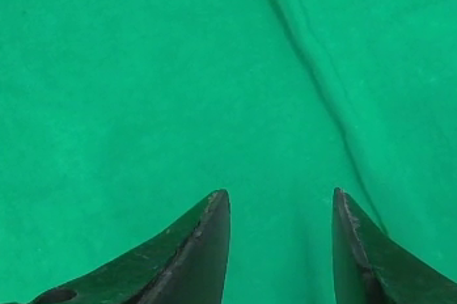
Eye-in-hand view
- What's the spacing between the jaw tips and the green cloth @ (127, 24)?
A: 111 millimetres B: 59 millimetres
- A
